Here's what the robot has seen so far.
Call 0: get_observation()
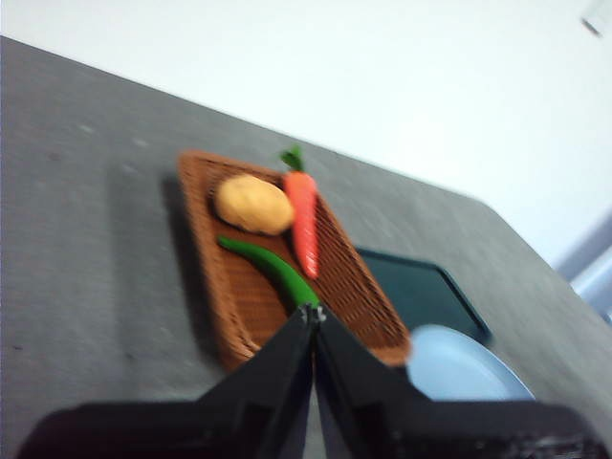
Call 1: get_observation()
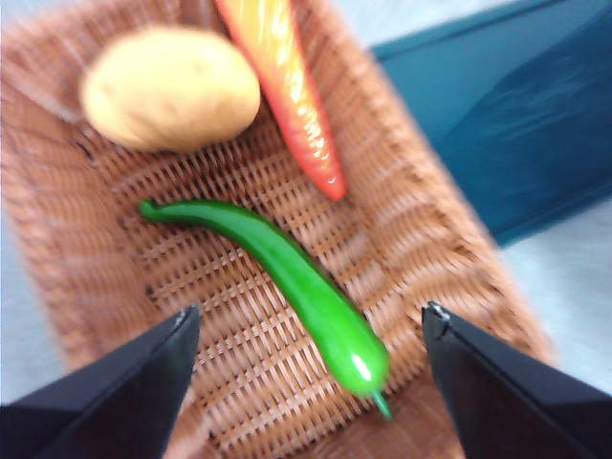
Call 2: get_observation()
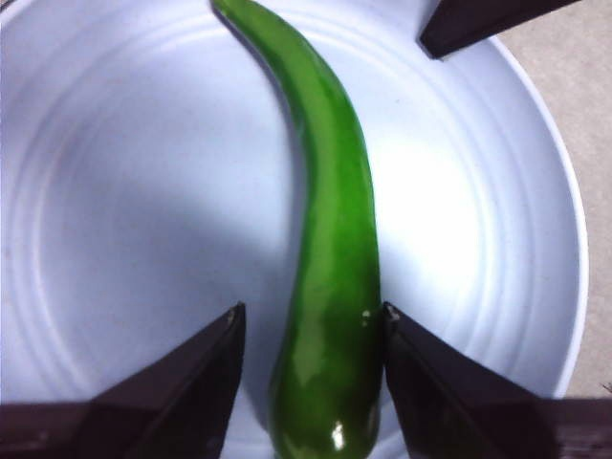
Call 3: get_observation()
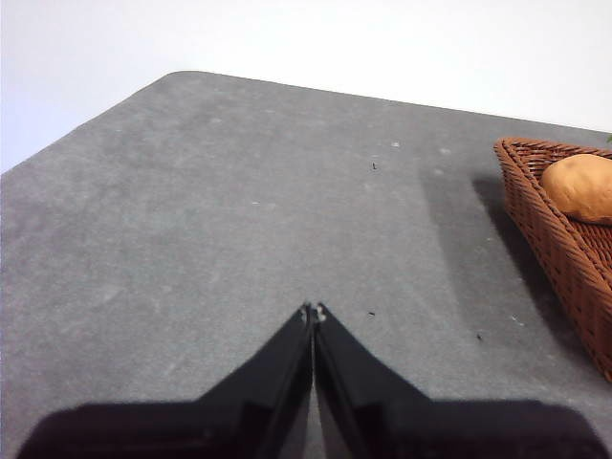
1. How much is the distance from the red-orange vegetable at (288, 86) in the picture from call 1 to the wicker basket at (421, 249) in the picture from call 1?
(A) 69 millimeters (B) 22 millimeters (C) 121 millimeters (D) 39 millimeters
C
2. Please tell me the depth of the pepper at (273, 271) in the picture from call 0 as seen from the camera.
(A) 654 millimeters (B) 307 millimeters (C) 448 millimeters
C
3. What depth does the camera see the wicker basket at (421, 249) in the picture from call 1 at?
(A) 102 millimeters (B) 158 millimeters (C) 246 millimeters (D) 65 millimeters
C
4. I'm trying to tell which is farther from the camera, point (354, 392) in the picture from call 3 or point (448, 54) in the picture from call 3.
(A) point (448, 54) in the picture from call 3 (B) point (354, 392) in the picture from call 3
A
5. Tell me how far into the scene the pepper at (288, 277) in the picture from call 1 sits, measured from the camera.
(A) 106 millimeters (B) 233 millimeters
B
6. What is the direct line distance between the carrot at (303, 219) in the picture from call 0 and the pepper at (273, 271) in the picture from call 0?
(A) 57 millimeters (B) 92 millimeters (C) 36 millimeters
B
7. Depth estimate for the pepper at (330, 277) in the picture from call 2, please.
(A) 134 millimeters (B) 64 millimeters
A
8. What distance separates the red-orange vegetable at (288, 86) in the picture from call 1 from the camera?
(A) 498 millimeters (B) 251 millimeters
B
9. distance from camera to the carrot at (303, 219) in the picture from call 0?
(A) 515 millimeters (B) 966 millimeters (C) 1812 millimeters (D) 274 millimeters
A
